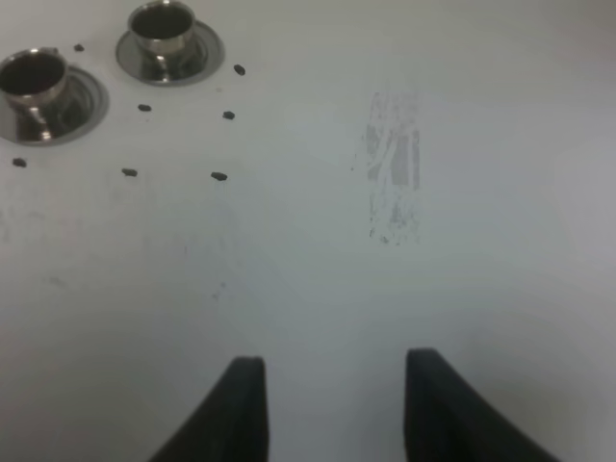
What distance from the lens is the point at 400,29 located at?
579 millimetres

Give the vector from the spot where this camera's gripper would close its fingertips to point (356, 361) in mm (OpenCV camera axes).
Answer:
(27, 53, 257)

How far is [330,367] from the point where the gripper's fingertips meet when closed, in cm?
26.0

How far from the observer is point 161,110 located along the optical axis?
19.90 inches

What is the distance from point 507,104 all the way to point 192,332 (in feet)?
1.101

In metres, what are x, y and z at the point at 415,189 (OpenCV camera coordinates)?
(0.083, -0.034, 0.461)

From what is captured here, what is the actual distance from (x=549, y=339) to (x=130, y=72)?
1.330ft

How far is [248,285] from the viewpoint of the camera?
1.336ft

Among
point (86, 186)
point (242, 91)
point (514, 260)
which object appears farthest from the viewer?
point (242, 91)

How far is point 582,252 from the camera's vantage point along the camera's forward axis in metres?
0.431

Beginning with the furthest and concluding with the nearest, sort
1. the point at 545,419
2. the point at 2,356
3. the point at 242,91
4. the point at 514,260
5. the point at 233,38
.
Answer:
the point at 233,38
the point at 242,91
the point at 514,260
the point at 2,356
the point at 545,419

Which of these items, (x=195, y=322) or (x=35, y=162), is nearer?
(x=195, y=322)

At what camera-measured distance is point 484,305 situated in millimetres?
404

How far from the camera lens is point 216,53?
0.548m

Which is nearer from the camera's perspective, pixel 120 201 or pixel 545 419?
pixel 545 419

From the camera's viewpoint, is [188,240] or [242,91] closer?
[188,240]

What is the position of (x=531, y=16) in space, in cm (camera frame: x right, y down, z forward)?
(22.2, -21.6, 59.5)

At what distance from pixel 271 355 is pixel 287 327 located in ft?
0.072

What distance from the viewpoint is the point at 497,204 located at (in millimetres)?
454

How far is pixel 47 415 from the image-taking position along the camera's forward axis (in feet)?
1.154

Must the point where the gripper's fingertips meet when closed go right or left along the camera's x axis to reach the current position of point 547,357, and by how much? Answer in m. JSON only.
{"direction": "right", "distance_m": 0.041}

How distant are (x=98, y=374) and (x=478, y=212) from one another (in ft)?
0.958

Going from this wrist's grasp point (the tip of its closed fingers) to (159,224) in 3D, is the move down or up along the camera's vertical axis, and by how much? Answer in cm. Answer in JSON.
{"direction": "up", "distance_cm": 3.5}

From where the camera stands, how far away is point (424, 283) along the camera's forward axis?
41.2 cm

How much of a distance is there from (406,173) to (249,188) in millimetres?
126

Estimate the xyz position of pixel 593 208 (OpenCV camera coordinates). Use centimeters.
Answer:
(21.8, -1.8, 45.5)

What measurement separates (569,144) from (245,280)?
294mm
